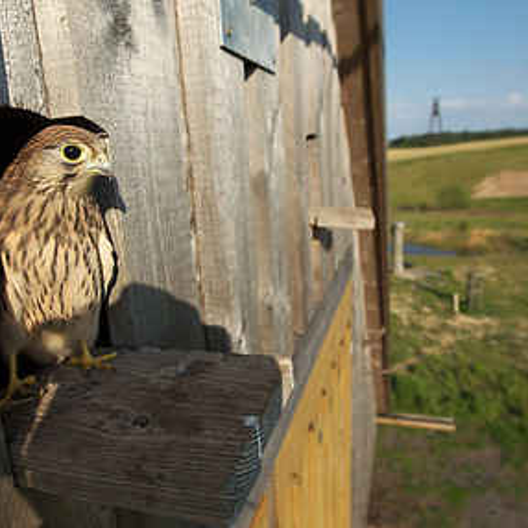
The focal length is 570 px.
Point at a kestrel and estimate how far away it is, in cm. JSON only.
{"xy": [47, 252], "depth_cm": 52.1}
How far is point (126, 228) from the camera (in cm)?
53.0
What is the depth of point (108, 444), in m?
0.382
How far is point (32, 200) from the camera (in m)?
0.504
